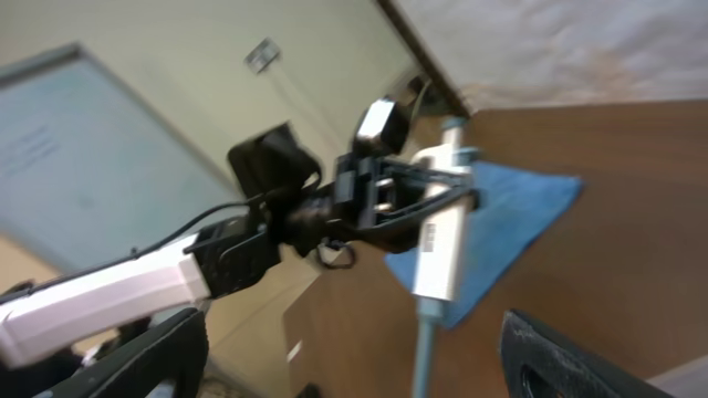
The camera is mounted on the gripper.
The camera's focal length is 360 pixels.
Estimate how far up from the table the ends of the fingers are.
35.2 cm.
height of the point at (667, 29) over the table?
11.4 cm.
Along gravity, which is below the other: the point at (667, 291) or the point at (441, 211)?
The point at (667, 291).
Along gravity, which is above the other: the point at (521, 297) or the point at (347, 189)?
The point at (347, 189).
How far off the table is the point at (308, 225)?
30.9 cm.
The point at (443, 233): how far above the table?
25.5 cm.
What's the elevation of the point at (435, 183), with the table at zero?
27.6 cm.
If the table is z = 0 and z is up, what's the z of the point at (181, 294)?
34.9 cm.
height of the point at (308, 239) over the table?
29.9 cm.
